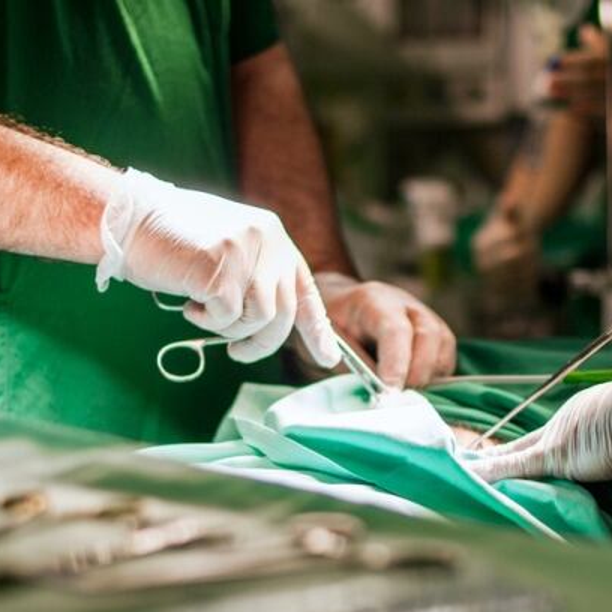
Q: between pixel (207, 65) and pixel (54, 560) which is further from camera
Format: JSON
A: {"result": "pixel (207, 65)"}
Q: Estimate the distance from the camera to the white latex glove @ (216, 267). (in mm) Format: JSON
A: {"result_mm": 1086}
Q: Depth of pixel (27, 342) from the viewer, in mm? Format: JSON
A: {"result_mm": 1163}
